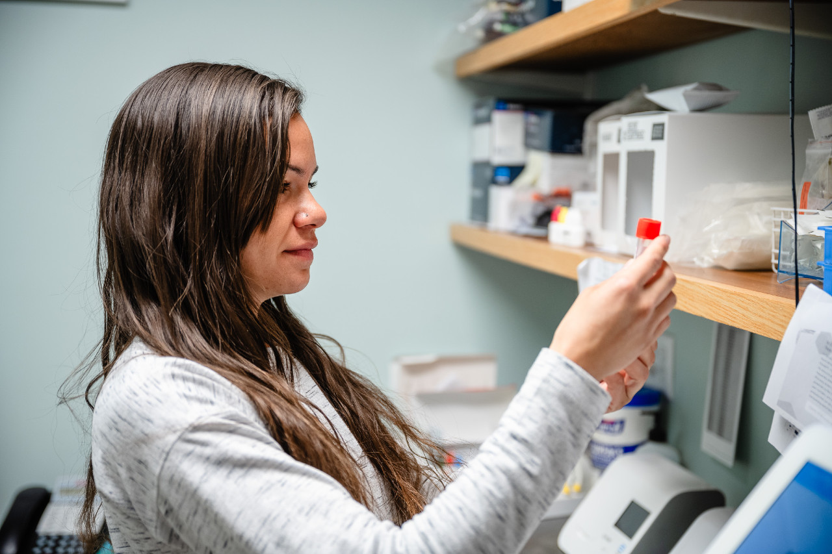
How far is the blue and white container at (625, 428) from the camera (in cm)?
148.8
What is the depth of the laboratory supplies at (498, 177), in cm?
173.4
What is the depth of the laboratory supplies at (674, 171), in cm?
101.3
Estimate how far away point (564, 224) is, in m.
1.314
